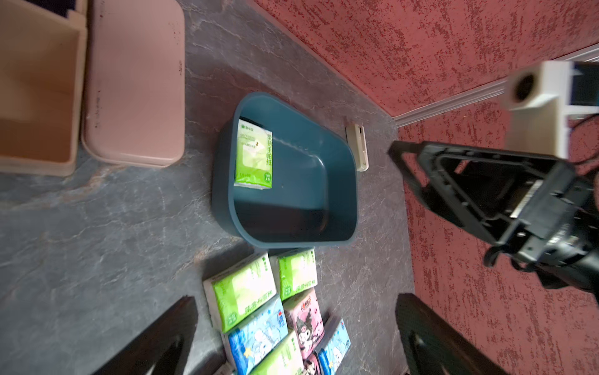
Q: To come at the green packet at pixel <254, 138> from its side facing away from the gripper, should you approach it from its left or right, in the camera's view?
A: left
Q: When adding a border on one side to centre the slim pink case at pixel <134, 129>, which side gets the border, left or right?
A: left
